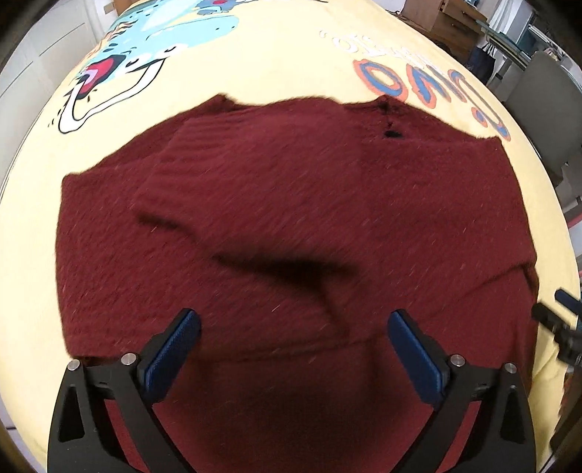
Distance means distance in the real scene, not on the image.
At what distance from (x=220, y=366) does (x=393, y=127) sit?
0.215m

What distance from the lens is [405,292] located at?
11.8 cm

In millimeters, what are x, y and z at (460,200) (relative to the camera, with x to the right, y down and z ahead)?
(133, -30, 142)

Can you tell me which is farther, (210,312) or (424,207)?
(424,207)

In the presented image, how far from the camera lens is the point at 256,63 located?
0.685ft

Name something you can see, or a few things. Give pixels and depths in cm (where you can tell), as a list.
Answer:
- dark red knitted sweater [290, 201]
- yellow bedspread [275, 65]: 20.6 cm

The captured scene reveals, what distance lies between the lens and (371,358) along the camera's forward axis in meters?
0.104

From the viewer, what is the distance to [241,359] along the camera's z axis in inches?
3.94

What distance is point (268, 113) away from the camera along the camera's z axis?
13.8cm

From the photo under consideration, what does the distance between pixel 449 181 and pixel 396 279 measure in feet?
0.328

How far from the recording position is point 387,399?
0.095 metres

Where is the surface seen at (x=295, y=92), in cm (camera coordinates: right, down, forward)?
(0.4, -13.6, 18.4)

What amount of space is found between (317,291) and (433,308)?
0.076 m

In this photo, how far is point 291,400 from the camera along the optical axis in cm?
9.4

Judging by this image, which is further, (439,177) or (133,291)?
(439,177)

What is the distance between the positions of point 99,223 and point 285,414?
0.176m

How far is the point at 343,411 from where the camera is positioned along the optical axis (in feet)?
0.304

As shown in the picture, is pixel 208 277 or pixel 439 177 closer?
pixel 208 277
